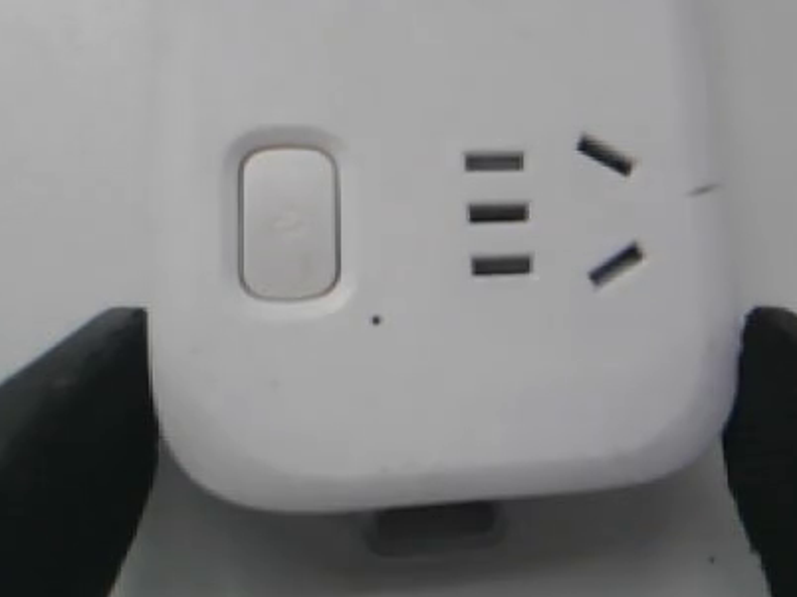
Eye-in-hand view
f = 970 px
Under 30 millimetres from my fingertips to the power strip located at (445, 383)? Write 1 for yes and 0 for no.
1
